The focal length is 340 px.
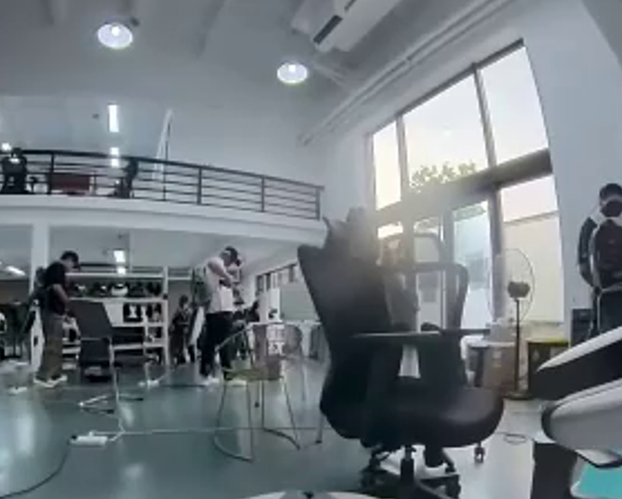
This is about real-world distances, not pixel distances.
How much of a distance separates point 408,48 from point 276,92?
273.0cm

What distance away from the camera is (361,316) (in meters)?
1.255

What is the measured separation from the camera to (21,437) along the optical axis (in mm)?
1563

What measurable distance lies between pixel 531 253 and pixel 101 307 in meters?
4.726

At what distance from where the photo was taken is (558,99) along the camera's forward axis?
124.95 inches

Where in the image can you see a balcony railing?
(119, 173)

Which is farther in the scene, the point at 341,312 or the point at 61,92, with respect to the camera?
the point at 61,92

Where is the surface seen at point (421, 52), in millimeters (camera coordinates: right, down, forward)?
(1586, -2922, 4725)

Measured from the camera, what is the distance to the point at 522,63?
154.16 inches

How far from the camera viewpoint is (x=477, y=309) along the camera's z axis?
14.068 ft

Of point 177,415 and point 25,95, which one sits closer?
point 177,415

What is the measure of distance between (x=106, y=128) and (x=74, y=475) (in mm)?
7114

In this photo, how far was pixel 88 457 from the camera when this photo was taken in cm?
141.5

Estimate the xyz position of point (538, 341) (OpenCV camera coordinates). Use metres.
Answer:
(2.380, 0.851, 3.067)

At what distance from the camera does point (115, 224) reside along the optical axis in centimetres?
487.2

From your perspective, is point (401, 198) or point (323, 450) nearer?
point (323, 450)

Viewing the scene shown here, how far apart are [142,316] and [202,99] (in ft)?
13.165

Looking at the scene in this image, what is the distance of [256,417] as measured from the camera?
7.532 ft
